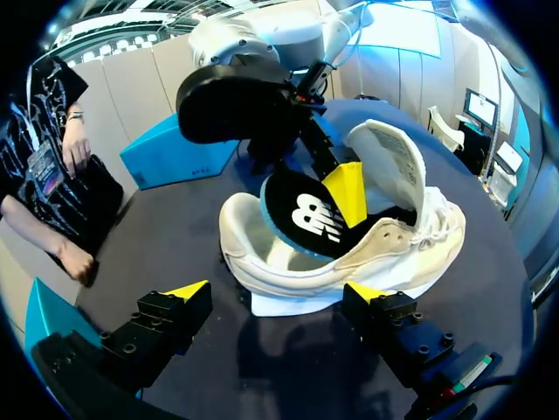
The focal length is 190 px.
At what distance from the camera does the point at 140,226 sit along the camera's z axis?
1.082ft

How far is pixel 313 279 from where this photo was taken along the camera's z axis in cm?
11.6

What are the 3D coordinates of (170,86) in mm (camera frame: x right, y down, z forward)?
(-1377, -1652, 1652)

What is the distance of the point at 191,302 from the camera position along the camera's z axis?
0.244ft

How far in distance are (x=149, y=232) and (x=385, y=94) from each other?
7.616 ft

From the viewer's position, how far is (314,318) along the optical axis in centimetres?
16.6

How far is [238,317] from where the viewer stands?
0.591 ft

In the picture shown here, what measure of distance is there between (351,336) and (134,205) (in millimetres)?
563

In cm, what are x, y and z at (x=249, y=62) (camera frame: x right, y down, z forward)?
(-2.4, -12.9, 11.6)

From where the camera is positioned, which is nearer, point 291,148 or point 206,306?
point 206,306

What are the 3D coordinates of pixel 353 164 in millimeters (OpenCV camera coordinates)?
(46, -30, 103)

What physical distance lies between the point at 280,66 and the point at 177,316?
0.206m

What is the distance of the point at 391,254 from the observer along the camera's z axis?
10.8cm

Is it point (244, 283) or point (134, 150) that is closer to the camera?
point (244, 283)

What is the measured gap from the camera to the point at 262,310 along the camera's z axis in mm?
166

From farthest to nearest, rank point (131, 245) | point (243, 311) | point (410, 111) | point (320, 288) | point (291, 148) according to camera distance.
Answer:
point (410, 111) → point (131, 245) → point (243, 311) → point (291, 148) → point (320, 288)

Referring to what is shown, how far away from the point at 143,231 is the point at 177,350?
355 millimetres

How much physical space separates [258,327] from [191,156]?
0.360 meters

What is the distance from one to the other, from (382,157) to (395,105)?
7.327 feet

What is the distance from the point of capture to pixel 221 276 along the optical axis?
0.726 feet

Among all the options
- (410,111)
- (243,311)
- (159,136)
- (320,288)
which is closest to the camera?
(320,288)

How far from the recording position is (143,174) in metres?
0.409

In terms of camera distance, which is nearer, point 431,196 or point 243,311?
point 431,196
